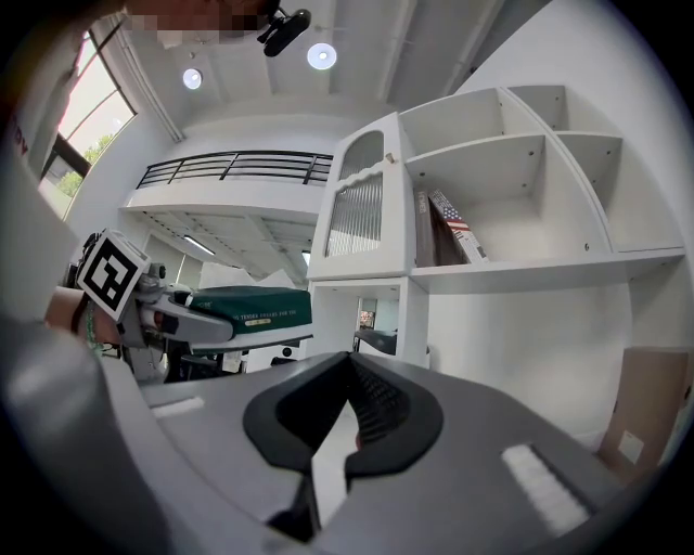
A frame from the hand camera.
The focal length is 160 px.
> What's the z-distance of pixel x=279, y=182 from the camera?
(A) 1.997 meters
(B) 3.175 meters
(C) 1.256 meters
A
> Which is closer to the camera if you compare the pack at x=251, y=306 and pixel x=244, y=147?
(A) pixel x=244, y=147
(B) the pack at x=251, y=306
B
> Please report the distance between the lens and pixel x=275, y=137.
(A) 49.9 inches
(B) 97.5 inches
B
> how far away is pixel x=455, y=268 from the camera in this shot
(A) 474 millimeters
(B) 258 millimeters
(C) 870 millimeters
B
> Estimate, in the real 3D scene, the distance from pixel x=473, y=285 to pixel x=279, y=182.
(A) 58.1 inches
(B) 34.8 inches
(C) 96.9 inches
C
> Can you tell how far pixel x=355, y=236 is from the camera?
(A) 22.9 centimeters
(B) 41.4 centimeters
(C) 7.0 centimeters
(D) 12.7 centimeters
B
